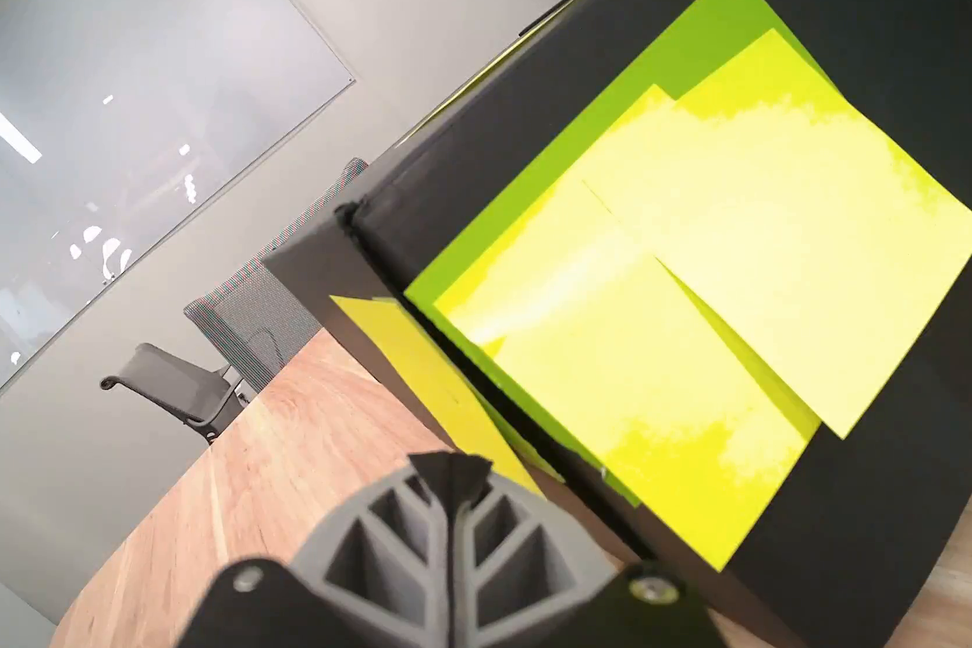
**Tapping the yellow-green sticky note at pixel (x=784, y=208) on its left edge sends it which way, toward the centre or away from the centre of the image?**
away from the centre

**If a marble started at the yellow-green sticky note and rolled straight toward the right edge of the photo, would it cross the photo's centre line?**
no

